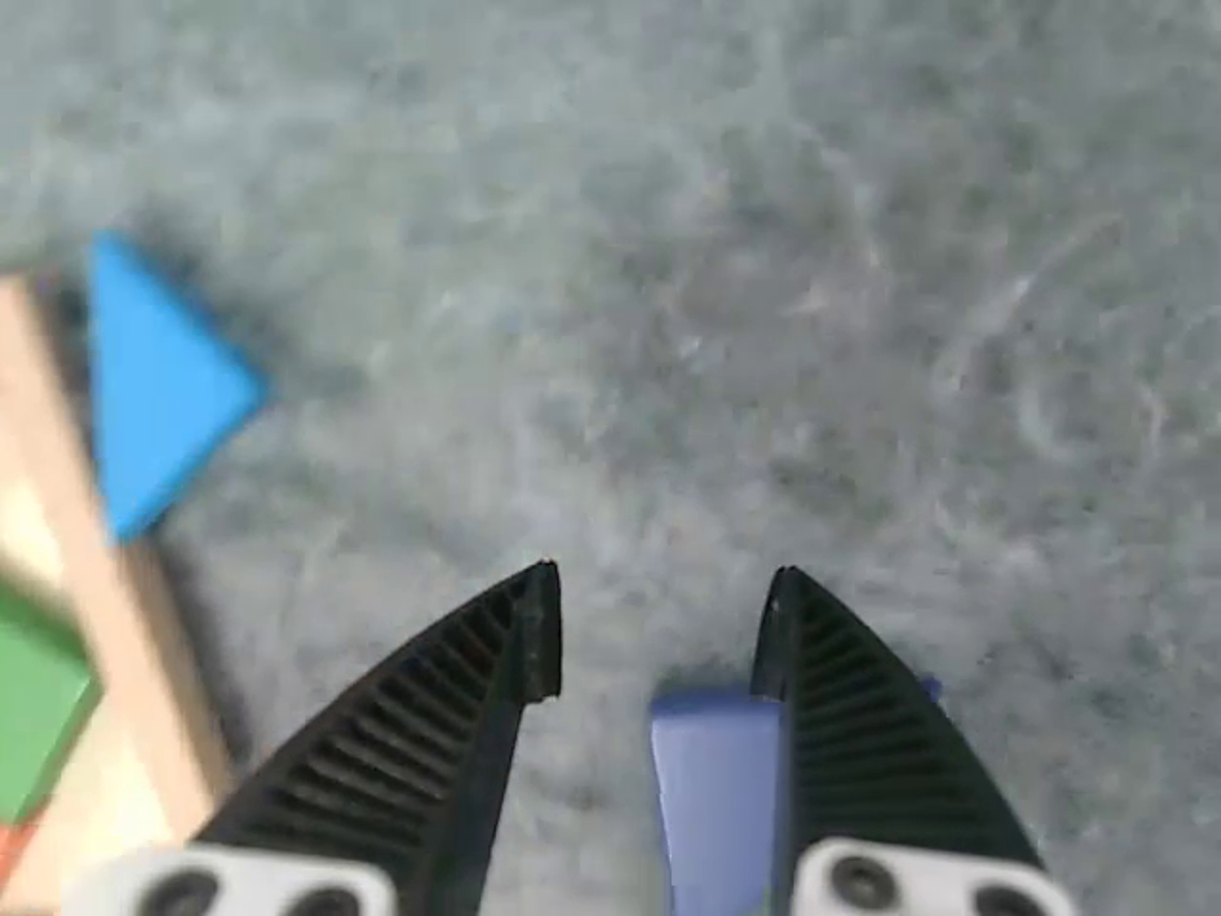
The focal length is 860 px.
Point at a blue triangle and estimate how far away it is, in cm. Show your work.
Location: (151, 380)
Endpoints: (93, 386), (260, 381)
Size in the image = √((260 - 93)² + (386 - 381)²) = 167 px
Actual size ≈ 2.6 cm
Depth = focal length · actual size / size in the image = 860 · 2.6 / 167 = 13.4 cm
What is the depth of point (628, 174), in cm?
13.2
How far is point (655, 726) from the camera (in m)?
0.148
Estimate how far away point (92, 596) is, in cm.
14.4
